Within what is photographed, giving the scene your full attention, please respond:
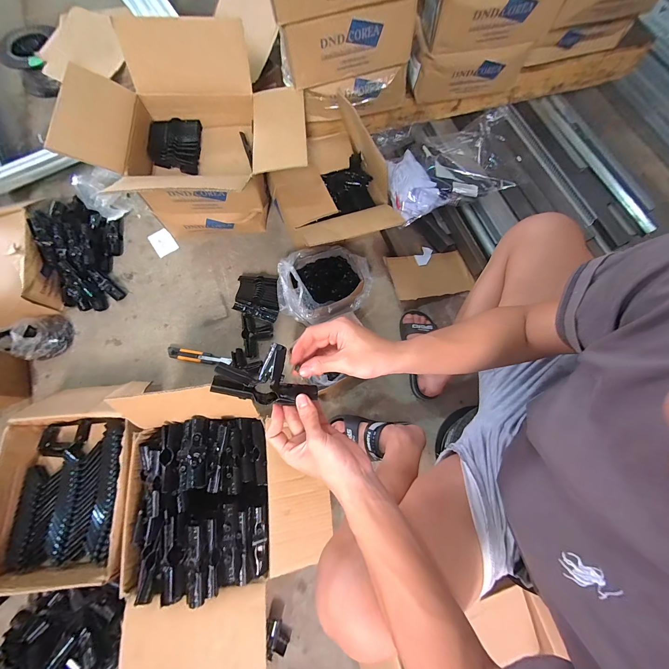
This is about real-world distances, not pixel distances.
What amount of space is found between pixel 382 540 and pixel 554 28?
4.305 ft

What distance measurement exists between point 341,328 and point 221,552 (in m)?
0.513

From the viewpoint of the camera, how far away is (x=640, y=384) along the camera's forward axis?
0.784 ft

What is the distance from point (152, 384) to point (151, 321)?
0.197 metres

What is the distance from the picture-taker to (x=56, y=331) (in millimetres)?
807

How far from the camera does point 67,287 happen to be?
0.814 meters

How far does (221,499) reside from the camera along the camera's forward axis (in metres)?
0.570

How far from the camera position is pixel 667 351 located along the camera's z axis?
9.02 inches

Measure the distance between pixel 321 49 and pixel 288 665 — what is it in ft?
4.546

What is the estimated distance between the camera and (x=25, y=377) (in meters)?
0.771

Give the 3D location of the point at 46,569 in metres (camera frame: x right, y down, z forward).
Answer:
(-0.628, 0.511, 0.615)

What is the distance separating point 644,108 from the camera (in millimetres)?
1028

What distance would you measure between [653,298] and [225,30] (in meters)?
0.929

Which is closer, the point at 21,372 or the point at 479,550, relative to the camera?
the point at 479,550

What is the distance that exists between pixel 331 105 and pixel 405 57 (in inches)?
8.46

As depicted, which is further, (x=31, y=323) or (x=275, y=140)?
(x=31, y=323)

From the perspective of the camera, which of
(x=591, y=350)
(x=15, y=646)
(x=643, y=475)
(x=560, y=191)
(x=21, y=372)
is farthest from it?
(x=560, y=191)

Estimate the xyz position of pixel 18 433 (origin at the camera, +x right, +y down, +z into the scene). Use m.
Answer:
(-0.741, 0.232, 0.663)

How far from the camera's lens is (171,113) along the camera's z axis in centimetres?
78.1

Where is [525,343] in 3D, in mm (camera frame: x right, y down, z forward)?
(268, 13, 396)

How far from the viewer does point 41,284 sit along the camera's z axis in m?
0.786

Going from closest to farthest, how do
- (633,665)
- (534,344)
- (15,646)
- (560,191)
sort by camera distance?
(633,665), (534,344), (15,646), (560,191)

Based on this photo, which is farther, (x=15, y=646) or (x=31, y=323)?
(x=31, y=323)
